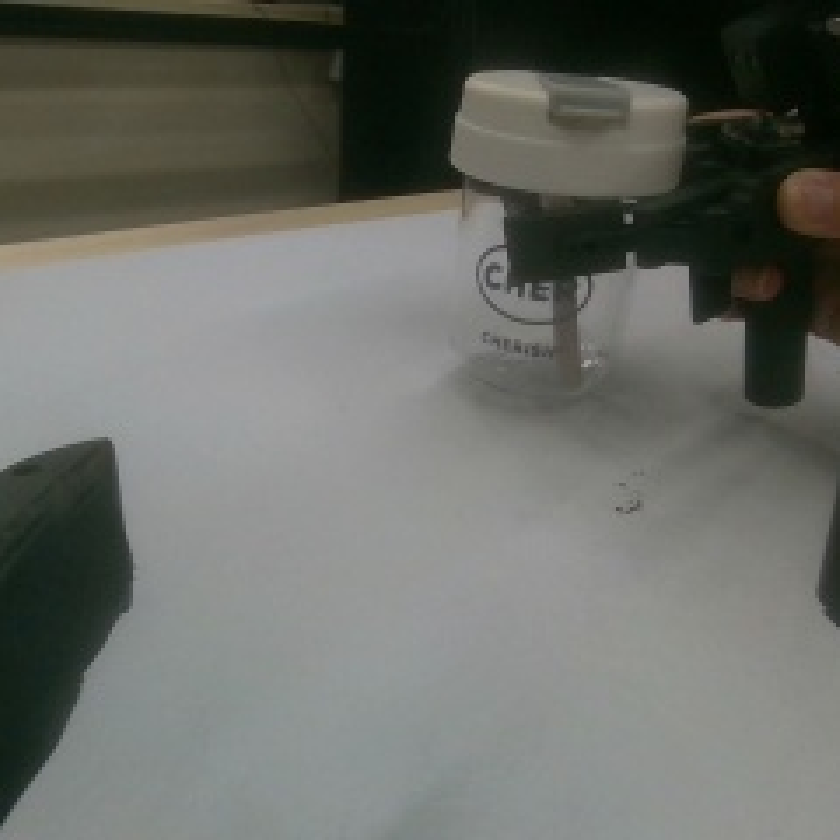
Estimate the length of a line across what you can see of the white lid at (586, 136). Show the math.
True size ≈ 7.8 cm
Edges: (457, 126), (684, 145)
Size in pixels = √((684 - 457)² + (145 - 126)²) = 228 px
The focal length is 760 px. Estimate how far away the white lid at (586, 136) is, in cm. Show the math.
Depth = focal length × true size / size in pixels = 760 × 7.8 / 228 = 26.0 cm
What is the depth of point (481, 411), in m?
0.316
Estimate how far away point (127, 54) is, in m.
1.452
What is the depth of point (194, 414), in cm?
28.9
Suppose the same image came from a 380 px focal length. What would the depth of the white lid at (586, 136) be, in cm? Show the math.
Depth = focal length × true size / size in pixels = 380 × 7.8 / 228 = 13.0 cm
